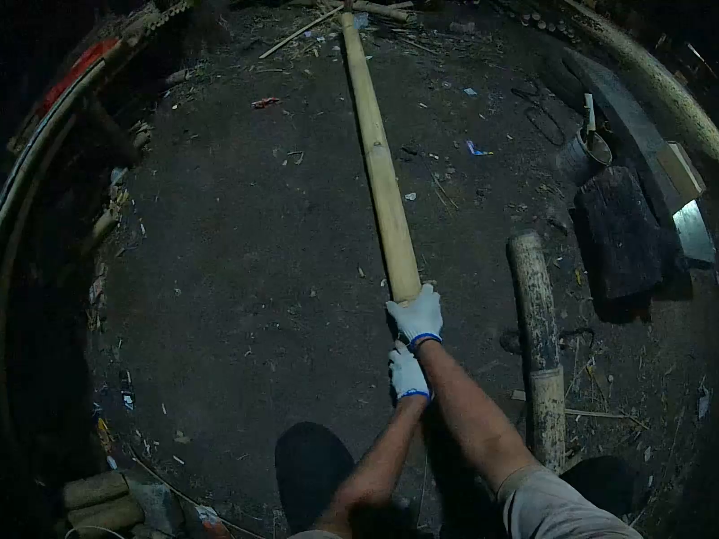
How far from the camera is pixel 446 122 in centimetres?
87.9

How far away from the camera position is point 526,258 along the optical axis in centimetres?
61.5

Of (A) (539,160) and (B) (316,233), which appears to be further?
(A) (539,160)

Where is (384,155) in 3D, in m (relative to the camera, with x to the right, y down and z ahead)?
(0.062, -0.309, 0.699)

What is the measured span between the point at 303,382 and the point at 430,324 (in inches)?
12.93

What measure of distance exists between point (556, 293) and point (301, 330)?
0.74 m

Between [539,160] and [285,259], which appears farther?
[539,160]

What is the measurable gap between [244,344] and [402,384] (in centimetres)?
40.1

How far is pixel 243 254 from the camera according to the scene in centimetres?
69.4

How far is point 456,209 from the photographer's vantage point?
0.77 metres

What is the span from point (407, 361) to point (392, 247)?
10.19 inches

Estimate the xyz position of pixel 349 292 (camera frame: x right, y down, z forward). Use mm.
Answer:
(-24, 56, 677)

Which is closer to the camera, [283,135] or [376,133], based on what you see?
[376,133]

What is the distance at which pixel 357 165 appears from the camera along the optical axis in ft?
2.55

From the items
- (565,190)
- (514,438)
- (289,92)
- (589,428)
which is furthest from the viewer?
(289,92)

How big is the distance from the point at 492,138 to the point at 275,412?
3.647 feet

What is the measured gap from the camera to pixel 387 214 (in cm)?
64.9

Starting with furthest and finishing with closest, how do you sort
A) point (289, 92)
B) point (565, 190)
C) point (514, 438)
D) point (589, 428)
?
point (289, 92)
point (565, 190)
point (589, 428)
point (514, 438)

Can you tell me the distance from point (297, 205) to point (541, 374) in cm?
77.0

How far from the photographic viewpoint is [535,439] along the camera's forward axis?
1.610 ft

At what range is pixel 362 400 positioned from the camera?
24.06 inches

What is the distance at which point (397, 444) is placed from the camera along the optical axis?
15.18 inches

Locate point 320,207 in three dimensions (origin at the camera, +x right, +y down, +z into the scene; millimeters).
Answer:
(-109, -168, 737)
